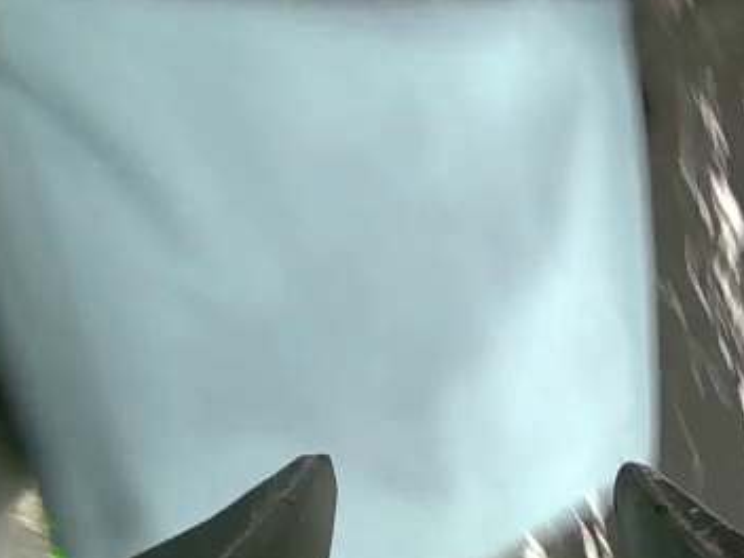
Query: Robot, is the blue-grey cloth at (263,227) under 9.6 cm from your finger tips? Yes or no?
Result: No.
